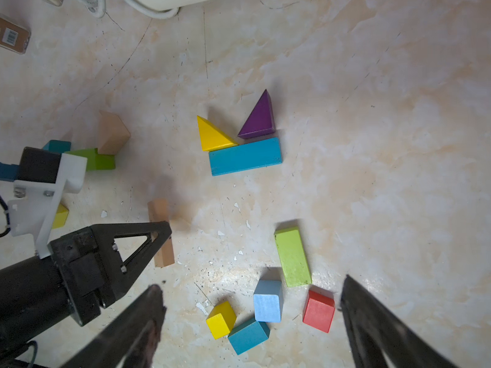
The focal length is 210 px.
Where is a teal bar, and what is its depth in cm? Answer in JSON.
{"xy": [258, 154], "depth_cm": 25.0}
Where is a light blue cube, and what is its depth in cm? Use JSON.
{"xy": [269, 289], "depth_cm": 24.8}
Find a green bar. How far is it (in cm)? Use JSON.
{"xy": [287, 237], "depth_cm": 24.5}
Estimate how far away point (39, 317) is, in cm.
16.4
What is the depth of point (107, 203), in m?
0.33
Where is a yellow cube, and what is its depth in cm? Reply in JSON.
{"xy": [221, 317], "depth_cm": 25.9}
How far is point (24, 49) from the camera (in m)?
0.35
